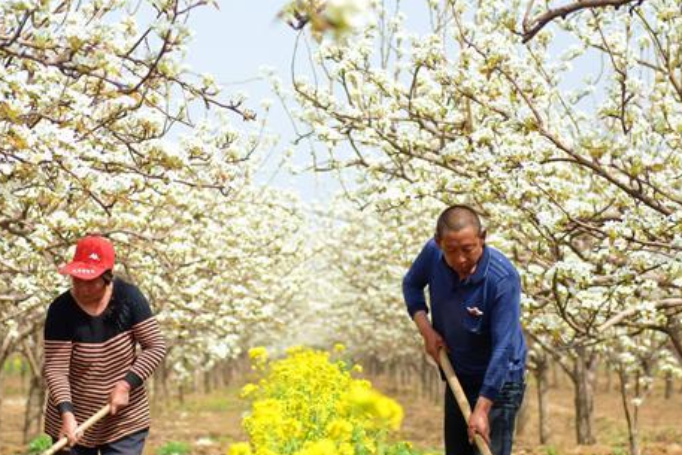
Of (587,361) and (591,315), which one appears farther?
(587,361)

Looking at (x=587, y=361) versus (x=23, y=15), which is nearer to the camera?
(x=23, y=15)

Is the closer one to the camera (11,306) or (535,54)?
(535,54)

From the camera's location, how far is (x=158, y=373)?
34888 millimetres

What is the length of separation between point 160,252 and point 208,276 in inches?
310

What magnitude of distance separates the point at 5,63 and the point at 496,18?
5258mm

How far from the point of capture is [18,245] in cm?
968

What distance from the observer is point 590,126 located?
13273mm

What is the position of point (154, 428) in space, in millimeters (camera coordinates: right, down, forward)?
(-4739, 5118, 30436)

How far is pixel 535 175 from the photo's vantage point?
8441mm

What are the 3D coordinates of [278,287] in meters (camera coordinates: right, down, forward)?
(-1.73, 1.64, 33.17)

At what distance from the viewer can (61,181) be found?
361 inches

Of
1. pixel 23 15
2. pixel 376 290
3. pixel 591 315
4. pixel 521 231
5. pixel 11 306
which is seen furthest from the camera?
pixel 376 290

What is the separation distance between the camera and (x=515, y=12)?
10.8m

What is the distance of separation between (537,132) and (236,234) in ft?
49.0

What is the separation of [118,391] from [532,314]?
2959 mm

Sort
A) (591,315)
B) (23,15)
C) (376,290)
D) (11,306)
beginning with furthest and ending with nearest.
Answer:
(376,290) → (11,306) → (591,315) → (23,15)

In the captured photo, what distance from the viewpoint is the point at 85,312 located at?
8.35 meters

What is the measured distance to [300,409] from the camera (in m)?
8.71

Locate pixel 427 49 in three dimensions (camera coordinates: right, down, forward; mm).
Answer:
(777, -1600, 11020)

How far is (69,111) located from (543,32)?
5272mm

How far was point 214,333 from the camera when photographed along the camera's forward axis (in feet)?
91.0

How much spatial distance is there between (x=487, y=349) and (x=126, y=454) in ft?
8.43
